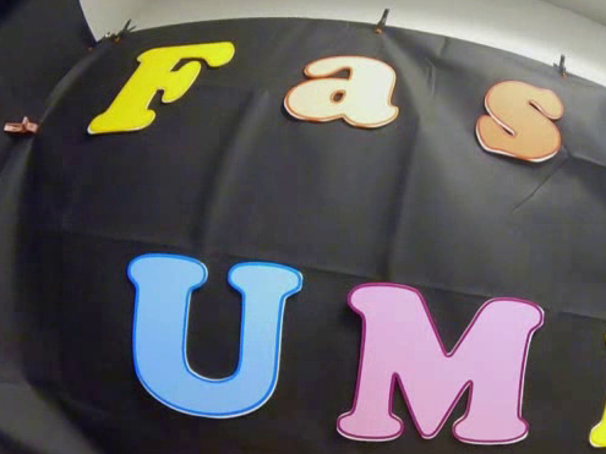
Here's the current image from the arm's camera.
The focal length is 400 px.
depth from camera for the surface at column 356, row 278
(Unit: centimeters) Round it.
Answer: 73 centimeters
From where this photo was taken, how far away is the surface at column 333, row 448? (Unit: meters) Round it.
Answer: 0.63 meters
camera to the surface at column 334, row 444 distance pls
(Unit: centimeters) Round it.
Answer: 63 centimeters
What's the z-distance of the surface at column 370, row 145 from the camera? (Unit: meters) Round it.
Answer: 0.85 meters
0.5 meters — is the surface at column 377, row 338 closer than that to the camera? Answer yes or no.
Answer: no
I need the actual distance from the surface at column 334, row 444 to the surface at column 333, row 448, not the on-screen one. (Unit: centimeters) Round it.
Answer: 1 centimeter
